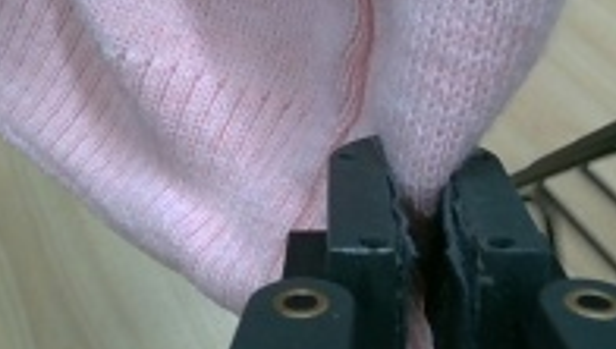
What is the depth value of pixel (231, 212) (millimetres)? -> Pixel (231, 212) sits about 147 millimetres away.
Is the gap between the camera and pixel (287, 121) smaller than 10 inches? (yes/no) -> Yes
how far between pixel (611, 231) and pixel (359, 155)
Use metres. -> approx 0.300 metres
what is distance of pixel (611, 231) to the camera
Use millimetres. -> The depth is 353 millimetres.
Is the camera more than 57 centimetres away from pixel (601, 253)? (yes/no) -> No
